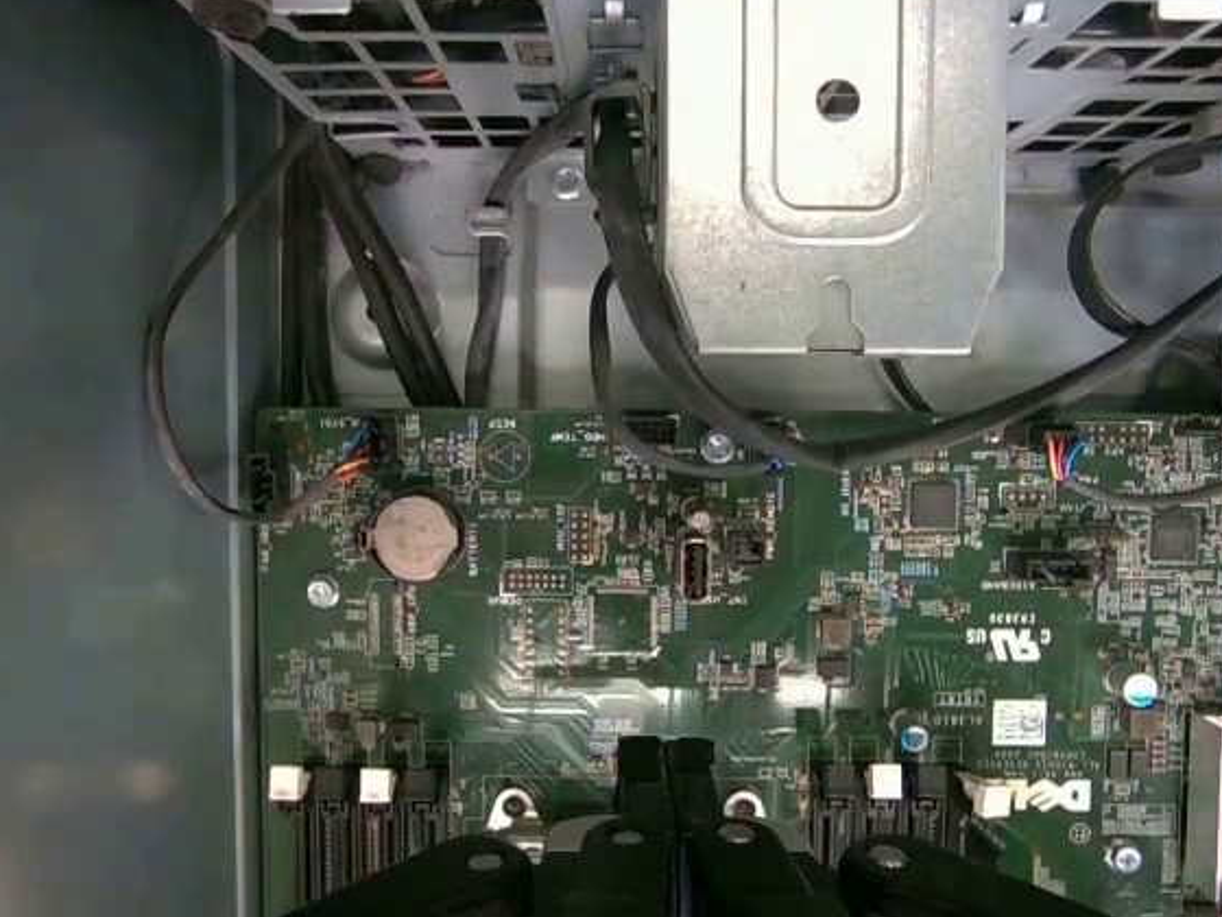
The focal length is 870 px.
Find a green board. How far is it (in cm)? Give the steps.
Location: (880, 601)
Edges: (259, 563), (1206, 707)
Size in the image = √((1206 − 259)² + (707 − 563)²) = 958 px
Physical size ≈ 23.2 cm
Distance from the camera = focal length × physical size / size in the image = 870 × 23.2 / 958 = 21.1 cm
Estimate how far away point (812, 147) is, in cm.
12.2
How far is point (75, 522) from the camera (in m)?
0.143
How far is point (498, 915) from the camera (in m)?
0.100
